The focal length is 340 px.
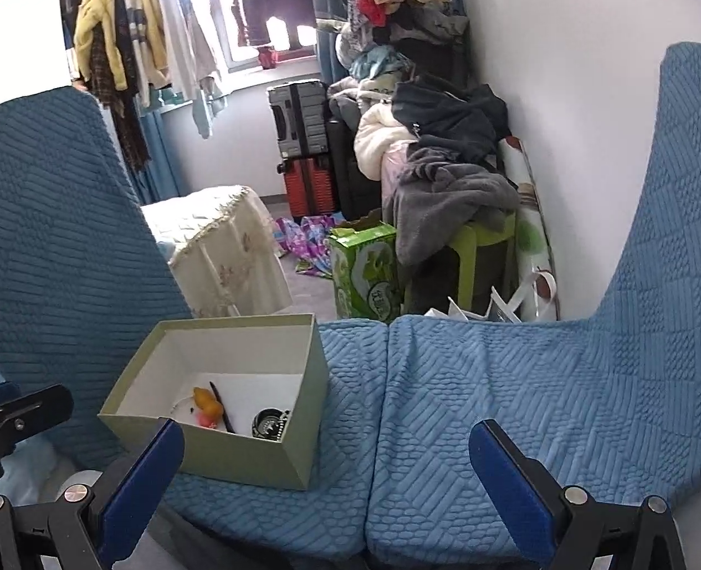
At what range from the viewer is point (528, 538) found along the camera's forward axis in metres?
0.06

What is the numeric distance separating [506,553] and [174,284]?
0.64 m

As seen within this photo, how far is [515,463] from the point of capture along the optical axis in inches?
3.04

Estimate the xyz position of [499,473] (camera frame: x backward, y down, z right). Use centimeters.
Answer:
(-8.2, 5.3, 4.5)

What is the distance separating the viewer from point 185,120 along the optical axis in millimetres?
2160

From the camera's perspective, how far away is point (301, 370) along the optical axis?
0.47m

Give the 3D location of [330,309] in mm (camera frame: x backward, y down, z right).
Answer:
(-1310, 95, -77)

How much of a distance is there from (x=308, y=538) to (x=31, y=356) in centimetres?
38.6

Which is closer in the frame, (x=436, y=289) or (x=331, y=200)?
(x=436, y=289)

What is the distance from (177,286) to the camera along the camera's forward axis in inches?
22.11

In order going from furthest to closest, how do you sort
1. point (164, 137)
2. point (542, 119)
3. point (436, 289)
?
point (164, 137)
point (436, 289)
point (542, 119)

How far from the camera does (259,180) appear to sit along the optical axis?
2452mm

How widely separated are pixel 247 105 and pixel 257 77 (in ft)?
0.81

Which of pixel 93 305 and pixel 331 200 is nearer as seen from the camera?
pixel 93 305

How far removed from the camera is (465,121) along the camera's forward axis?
3.009ft

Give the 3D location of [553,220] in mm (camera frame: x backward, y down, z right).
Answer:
(-814, -192, 564)

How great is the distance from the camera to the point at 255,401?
44.0 cm

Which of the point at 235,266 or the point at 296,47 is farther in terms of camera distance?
the point at 296,47

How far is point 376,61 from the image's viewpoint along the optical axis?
136.7cm

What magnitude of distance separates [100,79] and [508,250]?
1805 millimetres

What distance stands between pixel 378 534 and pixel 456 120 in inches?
42.66

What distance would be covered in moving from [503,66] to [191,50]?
4.020 ft

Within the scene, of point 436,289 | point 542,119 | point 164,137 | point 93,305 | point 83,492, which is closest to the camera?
point 83,492
